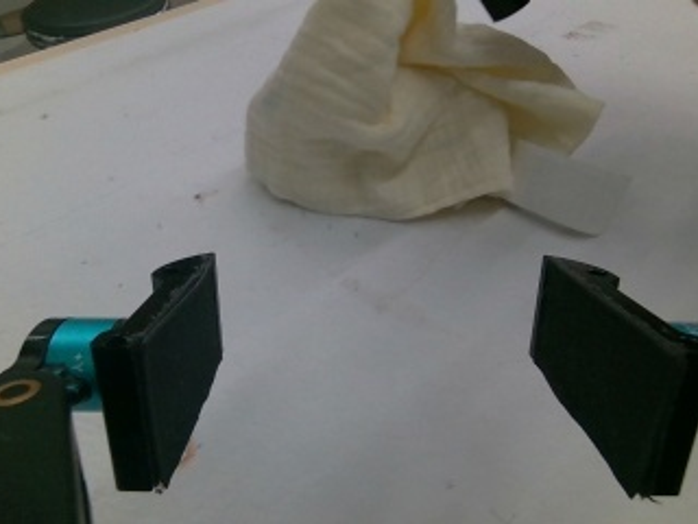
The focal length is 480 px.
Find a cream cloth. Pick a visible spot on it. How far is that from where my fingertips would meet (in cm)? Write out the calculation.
Where the fingertips would meet: at (372, 293), depth: about 11.4 cm
Cream cloth: at (404, 97), depth: about 21.8 cm
Ahead = object depth - fingertip depth = 21.8 - 11.4 = 10.4 cm
Right of the fingertips: about 2.4 cm
Down from the fingertips: about -8.3 cm
Distance = sqrt(ahead^2 + right^2 + down^2) = sqrt(10.4^2 + 2.4^2 + (-8.3)^2) = 13.5 cm
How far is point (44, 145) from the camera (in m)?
0.295
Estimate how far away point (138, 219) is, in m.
0.243
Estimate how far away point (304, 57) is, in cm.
20.7
